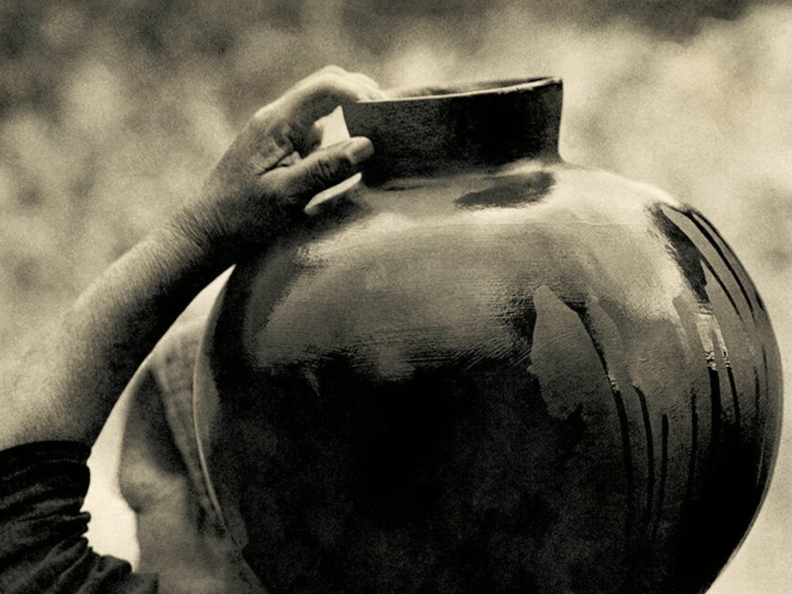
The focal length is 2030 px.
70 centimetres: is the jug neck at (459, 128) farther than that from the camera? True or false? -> True
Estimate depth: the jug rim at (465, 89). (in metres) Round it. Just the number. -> 1.24
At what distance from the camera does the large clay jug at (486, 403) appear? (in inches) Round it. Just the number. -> 44
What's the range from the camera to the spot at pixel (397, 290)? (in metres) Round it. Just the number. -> 1.13
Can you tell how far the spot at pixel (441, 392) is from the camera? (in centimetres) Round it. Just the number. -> 112
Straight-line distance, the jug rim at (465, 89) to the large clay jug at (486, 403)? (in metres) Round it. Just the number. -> 0.23
